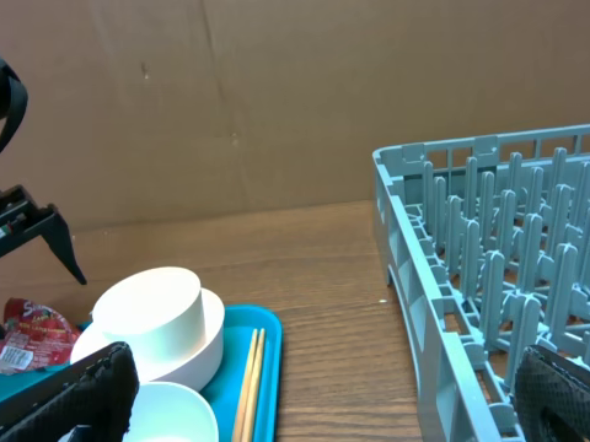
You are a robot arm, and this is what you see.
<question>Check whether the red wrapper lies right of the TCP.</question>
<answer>No</answer>
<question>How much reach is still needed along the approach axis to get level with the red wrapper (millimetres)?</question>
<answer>205 mm</answer>
